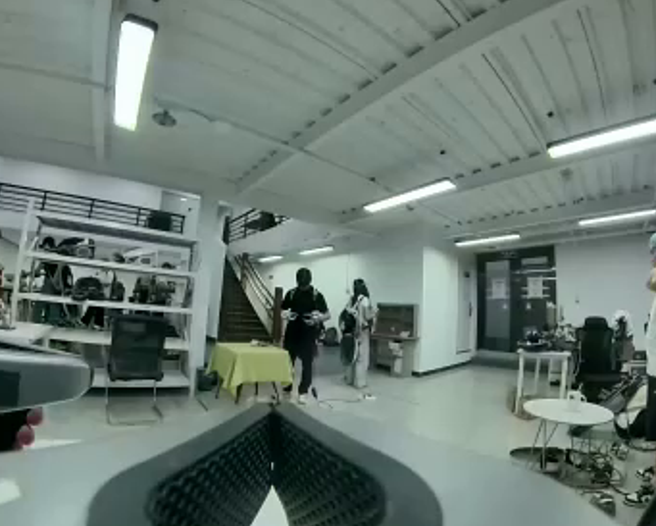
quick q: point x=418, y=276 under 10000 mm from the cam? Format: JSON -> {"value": true}
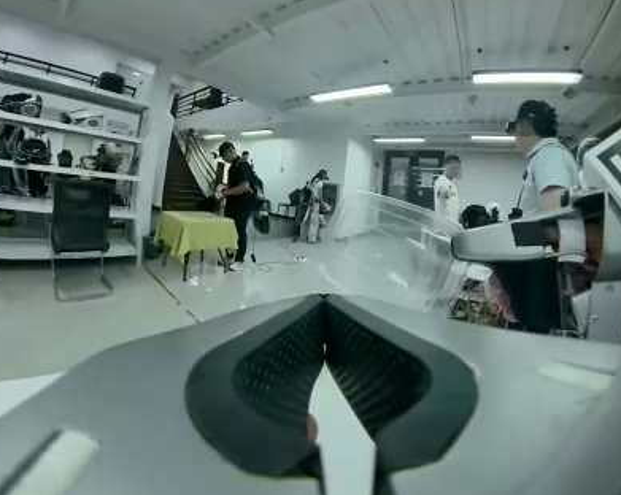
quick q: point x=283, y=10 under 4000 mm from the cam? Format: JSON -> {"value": true}
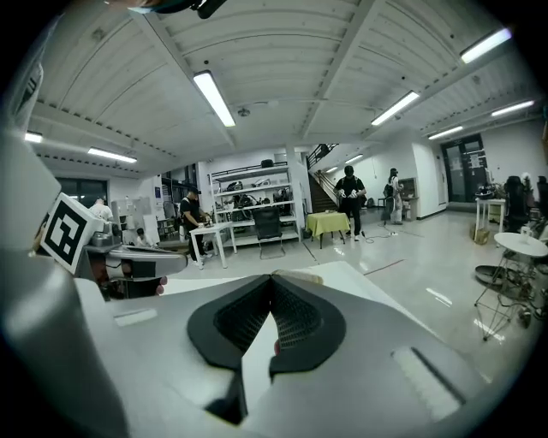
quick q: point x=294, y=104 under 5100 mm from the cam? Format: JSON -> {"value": true}
